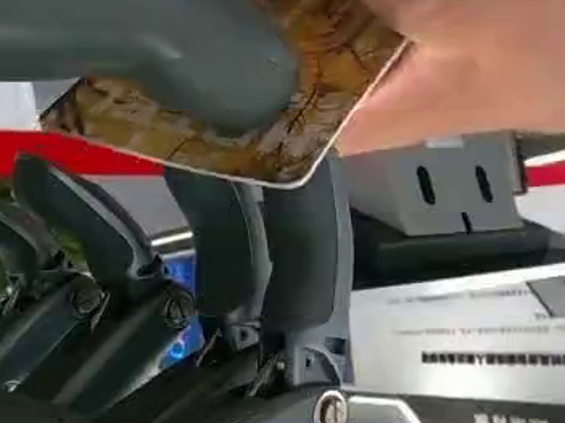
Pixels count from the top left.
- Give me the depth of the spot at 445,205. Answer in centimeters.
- 85.9 centimeters
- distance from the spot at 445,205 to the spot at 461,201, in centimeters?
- 3.2 centimeters
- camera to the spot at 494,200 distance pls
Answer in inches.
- 36.0 inches
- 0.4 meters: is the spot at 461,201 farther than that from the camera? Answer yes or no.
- yes
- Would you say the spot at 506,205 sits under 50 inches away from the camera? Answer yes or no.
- yes
